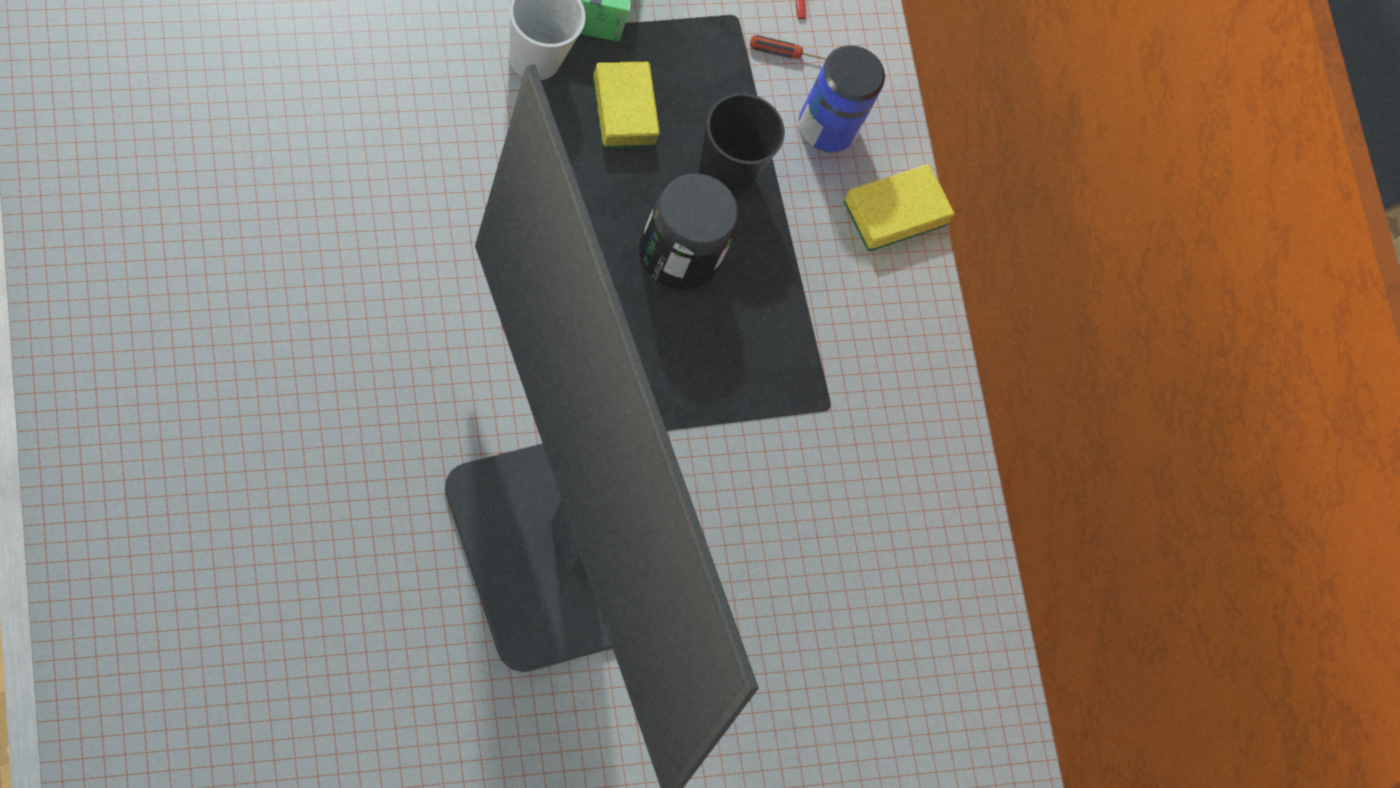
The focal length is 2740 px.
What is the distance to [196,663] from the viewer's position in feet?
8.460

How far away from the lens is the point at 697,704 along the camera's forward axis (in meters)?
2.327

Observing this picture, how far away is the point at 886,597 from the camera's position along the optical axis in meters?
2.745

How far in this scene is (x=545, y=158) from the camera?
2370 mm

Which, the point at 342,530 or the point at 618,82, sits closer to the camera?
the point at 342,530

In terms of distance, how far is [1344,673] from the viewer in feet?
8.339

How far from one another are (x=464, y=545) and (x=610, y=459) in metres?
0.319

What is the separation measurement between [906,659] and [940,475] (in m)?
0.204

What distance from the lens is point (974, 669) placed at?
8.970 ft

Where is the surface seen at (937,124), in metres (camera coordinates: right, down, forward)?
(0.307, -0.348, 3.540)

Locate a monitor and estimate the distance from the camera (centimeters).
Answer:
(595, 478), 246.4 centimeters

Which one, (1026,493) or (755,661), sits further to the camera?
(1026,493)

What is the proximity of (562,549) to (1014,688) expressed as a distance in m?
0.474

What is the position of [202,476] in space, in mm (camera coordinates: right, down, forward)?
(-481, 80, 2651)

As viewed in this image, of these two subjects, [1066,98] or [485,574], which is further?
[1066,98]

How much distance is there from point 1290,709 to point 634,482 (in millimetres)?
737

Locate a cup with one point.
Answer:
(543, 33)

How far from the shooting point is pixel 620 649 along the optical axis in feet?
8.276

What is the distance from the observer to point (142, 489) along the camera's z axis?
2634 mm
